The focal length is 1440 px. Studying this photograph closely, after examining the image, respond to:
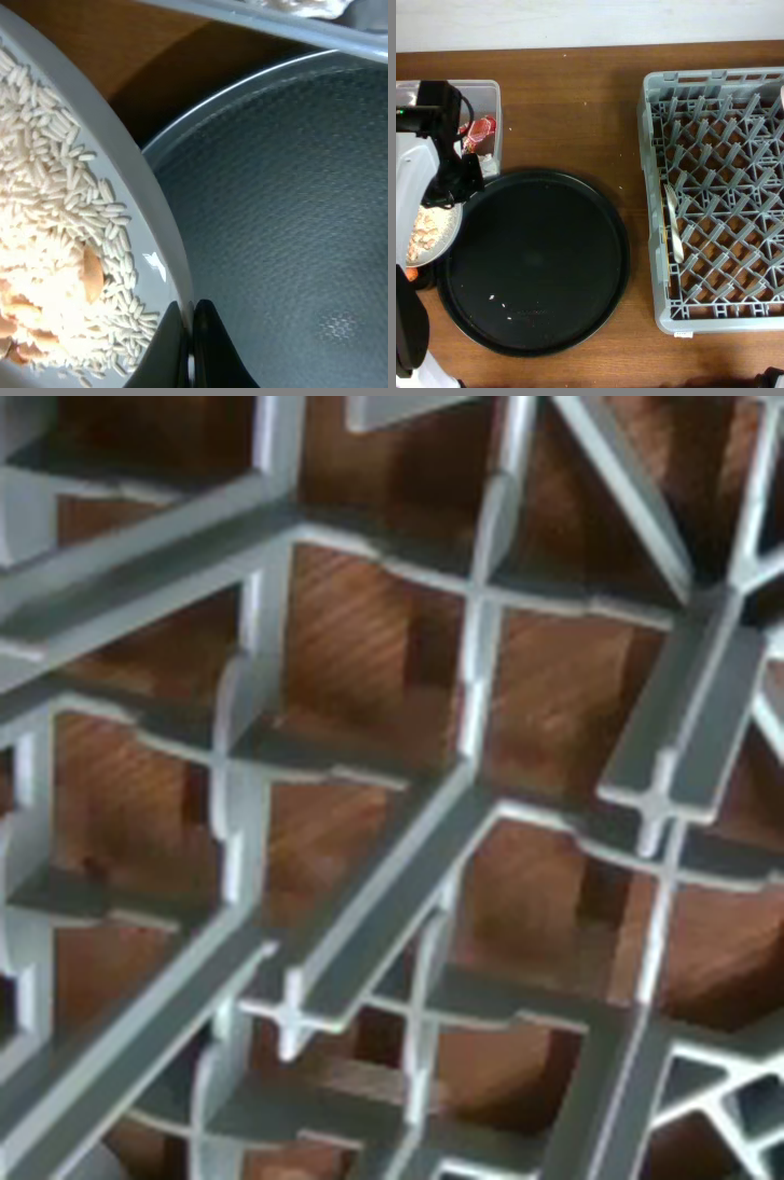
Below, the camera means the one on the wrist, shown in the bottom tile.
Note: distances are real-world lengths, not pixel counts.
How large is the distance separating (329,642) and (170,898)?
5.7 centimetres

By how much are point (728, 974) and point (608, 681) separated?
5.9 centimetres

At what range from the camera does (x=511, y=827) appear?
264 millimetres

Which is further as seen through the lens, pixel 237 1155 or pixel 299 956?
pixel 237 1155

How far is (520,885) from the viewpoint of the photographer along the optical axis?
10.52 inches

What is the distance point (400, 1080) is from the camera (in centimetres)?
28.9

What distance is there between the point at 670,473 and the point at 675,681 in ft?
0.17

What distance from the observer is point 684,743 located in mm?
161

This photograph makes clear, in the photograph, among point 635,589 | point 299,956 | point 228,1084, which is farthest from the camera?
point 228,1084

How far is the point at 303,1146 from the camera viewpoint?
0.994 feet

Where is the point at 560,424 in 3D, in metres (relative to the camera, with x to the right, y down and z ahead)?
(0.027, -0.056, 0.231)

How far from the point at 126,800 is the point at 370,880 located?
7.9cm

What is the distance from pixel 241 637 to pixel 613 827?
0.221ft

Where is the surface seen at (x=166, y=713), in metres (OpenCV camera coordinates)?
(-0.036, -0.012, 0.259)

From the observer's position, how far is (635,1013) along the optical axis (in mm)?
248

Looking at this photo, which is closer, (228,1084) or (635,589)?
(635,589)

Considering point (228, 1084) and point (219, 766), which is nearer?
point (219, 766)

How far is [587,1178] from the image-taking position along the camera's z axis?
0.682 feet

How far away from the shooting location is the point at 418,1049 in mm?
259

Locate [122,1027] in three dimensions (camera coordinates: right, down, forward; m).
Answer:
(-0.040, 0.037, 0.232)

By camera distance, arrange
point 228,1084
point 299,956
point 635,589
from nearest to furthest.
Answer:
1. point 299,956
2. point 635,589
3. point 228,1084

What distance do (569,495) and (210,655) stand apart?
0.07 metres

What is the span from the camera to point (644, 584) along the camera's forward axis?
0.23 metres
